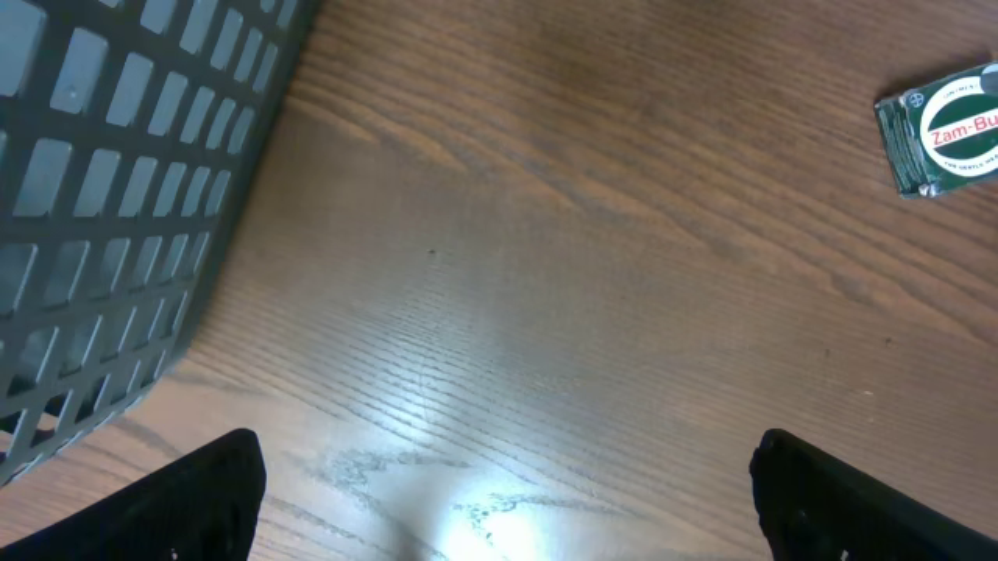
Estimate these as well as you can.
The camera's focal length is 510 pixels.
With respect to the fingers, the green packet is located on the right.
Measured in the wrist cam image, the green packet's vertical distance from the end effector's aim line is 3 cm up.
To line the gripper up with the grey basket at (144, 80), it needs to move 13 cm left.
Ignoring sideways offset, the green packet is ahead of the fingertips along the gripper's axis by 23 cm.
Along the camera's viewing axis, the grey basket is 18 cm out.
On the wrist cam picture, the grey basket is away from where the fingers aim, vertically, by 6 cm up.
